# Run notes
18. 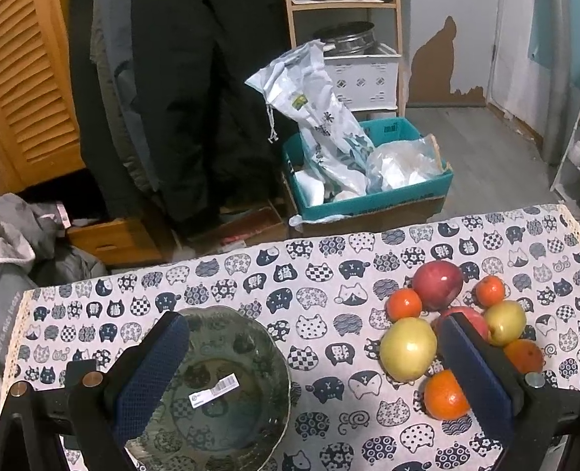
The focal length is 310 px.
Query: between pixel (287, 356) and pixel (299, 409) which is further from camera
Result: Pixel (287, 356)
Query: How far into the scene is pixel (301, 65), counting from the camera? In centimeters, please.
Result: 58.4cm
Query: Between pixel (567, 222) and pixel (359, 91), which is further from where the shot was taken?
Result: Pixel (359, 91)
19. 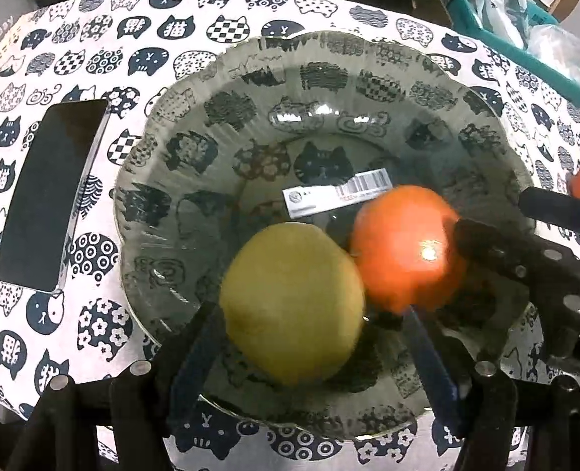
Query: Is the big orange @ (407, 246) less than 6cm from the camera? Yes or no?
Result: No
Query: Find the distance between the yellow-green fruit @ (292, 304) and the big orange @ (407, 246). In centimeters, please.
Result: 5.8cm
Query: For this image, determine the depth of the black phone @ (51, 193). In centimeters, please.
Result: 17.8cm
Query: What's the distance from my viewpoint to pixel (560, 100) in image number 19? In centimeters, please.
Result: 24.8cm
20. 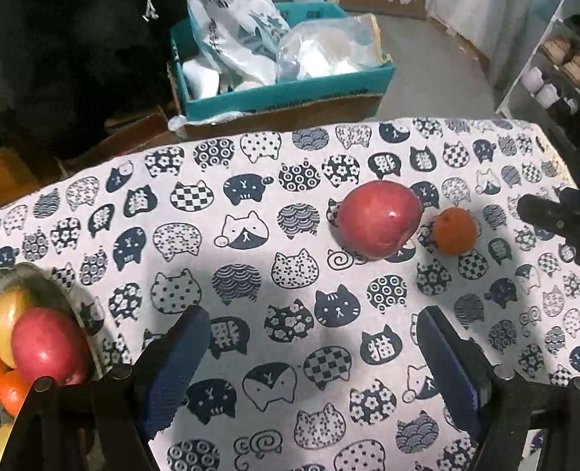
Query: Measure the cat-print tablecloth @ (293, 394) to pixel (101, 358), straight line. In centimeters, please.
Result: 16.5cm
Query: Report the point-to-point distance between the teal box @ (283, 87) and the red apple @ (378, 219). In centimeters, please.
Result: 27.1cm
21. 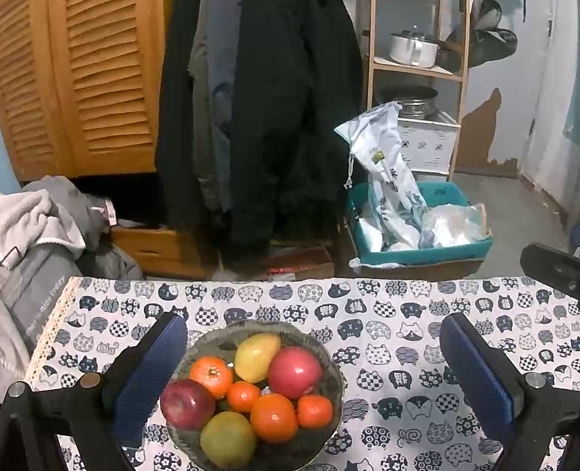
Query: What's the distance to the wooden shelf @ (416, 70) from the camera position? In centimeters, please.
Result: 72.2cm
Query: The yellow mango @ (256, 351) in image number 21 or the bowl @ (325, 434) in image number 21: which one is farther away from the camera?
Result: The yellow mango
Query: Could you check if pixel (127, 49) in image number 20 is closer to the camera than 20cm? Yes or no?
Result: No
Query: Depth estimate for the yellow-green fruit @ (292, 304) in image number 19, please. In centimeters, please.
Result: 12.0cm
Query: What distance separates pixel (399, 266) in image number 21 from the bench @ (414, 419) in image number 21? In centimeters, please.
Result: 37.2cm
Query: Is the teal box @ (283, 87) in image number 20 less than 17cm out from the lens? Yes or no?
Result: No
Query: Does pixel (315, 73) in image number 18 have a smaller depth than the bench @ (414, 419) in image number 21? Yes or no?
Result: No
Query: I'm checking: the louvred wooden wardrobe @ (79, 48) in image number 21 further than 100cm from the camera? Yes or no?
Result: No
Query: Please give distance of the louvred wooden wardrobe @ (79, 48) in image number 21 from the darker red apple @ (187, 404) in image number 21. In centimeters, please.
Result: 85.2cm
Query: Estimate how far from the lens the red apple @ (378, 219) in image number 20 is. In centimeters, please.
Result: 23.5cm
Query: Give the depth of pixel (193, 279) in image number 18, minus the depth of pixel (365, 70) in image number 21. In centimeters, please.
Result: -28.2cm
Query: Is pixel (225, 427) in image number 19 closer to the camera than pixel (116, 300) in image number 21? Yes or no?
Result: Yes
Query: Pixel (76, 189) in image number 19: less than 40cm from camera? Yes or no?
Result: Yes
